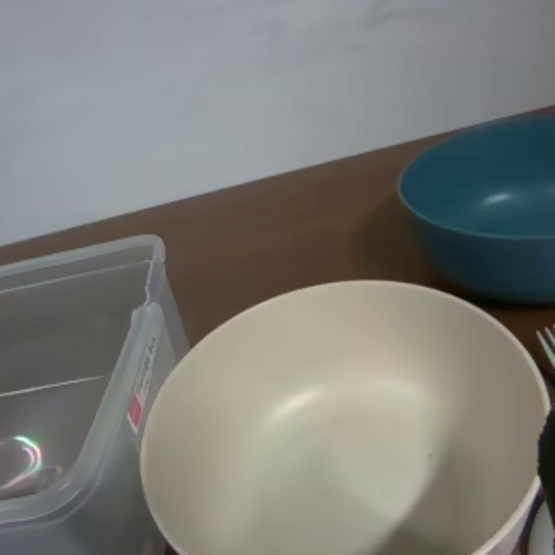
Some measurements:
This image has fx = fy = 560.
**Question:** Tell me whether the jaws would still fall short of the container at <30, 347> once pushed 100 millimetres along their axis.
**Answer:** Yes

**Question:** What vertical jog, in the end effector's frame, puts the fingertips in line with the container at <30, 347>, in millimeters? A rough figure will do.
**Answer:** 160 down

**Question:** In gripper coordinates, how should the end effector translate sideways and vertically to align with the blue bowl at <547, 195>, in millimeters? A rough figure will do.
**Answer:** 231 to the right, 73 down

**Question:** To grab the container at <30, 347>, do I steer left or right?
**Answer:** left

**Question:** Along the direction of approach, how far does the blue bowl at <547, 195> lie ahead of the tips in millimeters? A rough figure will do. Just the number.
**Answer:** 332

